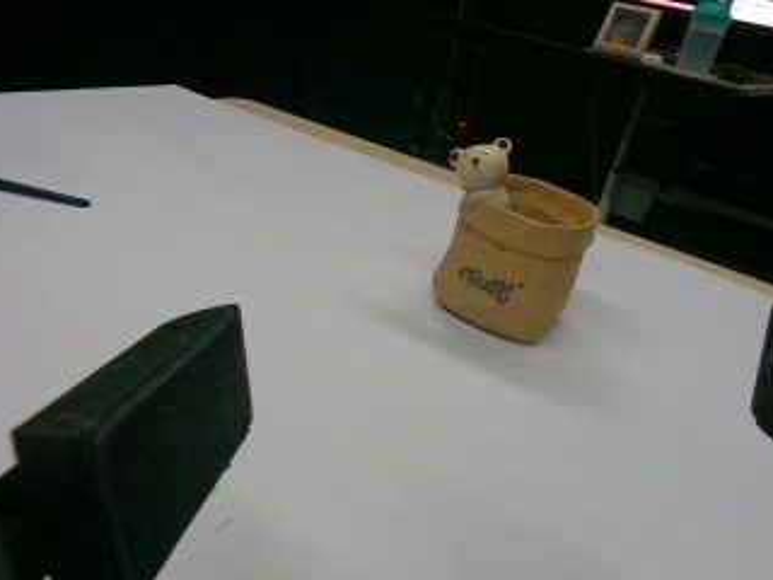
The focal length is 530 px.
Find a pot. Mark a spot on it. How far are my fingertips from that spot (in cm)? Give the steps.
Where the fingertips would meet: at (497, 319), depth ≈ 11.2 cm
Pot: at (513, 257), depth ≈ 28.1 cm
Ahead = object depth - fingertip depth = 28.1 - 11.2 = 16.9 cm
Right of the fingertips ≈ 2.2 cm
Down from the fingertips ≈ -2.3 cm
Distance = √(ahead² + right² + down²) = √(16.9² + 2.2² + (-2.3)²) = 17.2 cm
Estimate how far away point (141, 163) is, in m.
0.430
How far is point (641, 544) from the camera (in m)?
0.205
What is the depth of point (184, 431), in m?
0.067
